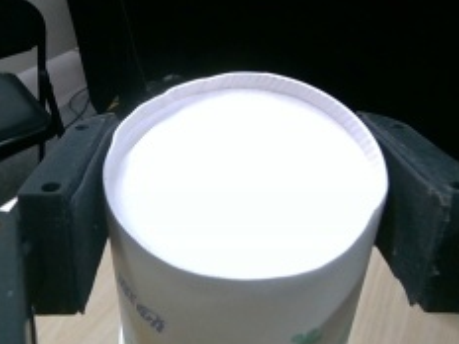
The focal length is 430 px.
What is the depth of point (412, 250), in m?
0.08
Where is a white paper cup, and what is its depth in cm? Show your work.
Position in the image: (244, 169)
Edge pixels: (109, 213), (380, 213)
Size in the image = 380 - 109 = 271 px
Actual size ≈ 5.0 cm
Distance from the camera = focal length · actual size / size in the image = 430 · 5.0 / 271 = 7.9 cm
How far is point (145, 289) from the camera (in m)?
0.08
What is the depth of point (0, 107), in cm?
114.7
